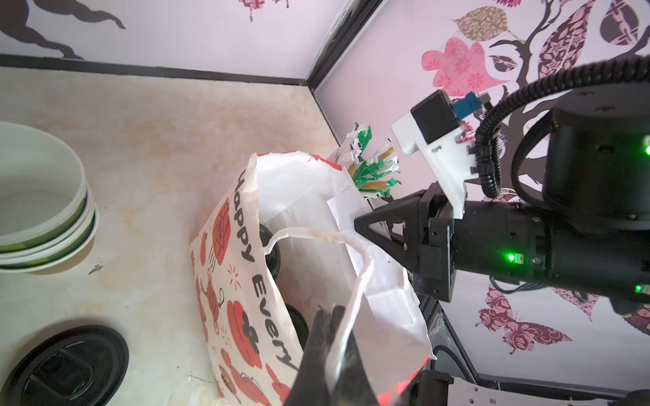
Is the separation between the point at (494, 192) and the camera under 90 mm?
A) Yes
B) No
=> B)
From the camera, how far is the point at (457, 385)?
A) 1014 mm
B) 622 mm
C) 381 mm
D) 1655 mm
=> C)
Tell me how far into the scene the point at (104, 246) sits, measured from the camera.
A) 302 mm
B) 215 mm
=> A)
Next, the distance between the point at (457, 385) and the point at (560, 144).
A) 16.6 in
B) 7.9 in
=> A)
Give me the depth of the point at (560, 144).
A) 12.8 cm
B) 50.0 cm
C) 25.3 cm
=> A)
